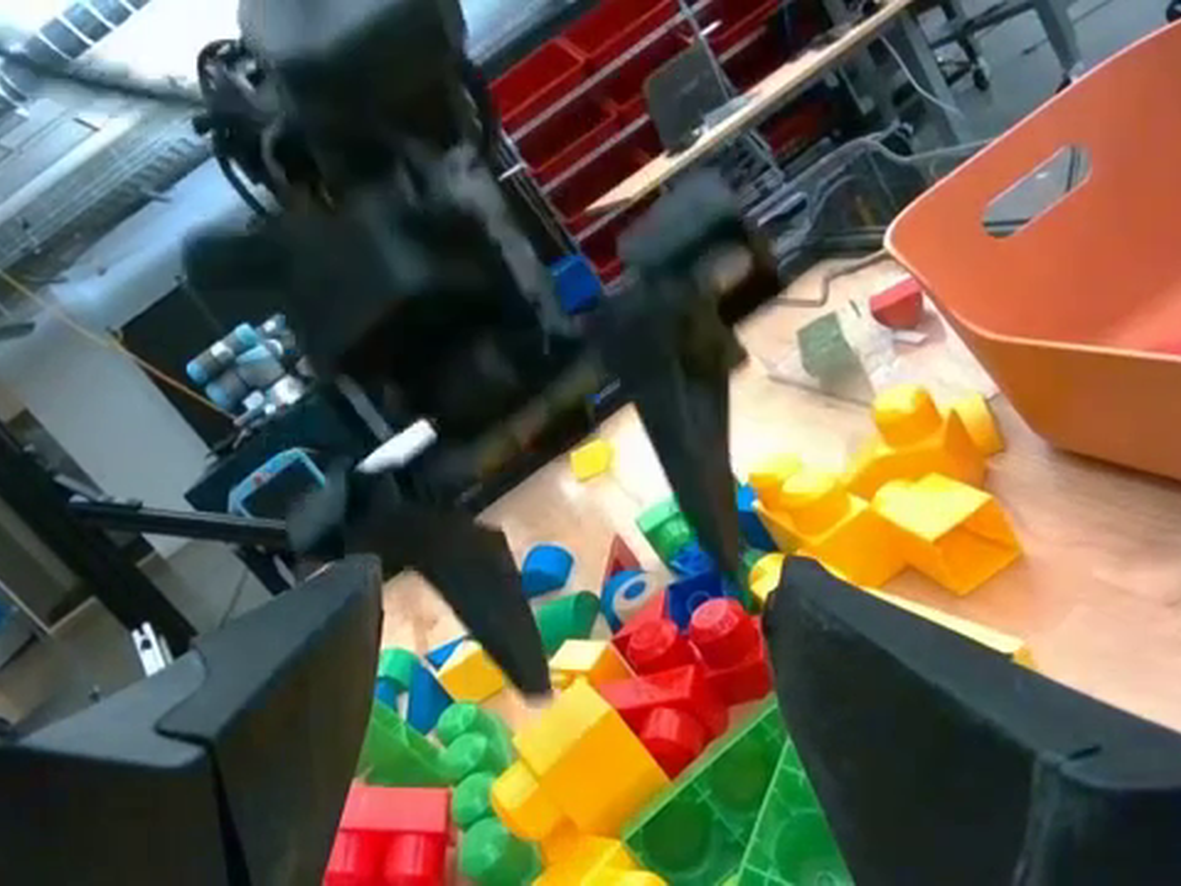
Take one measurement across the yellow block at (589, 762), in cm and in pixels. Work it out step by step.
True span: about 3.7 cm
Endpoints: (550, 797), (628, 728)
Span in pixels = sqrt((628 - 550)^2 + (797 - 728)^2) = 104 px
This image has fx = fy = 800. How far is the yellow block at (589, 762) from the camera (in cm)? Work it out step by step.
Distance = focal length * true span / span in pixels = 800 * 3.7 / 104 = 28.5 cm
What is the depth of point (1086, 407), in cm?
29.9
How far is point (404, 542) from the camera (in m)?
0.258
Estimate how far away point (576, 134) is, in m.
3.513
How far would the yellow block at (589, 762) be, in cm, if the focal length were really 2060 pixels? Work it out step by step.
Distance = focal length * true span / span in pixels = 2060 * 3.7 / 104 = 73.3 cm
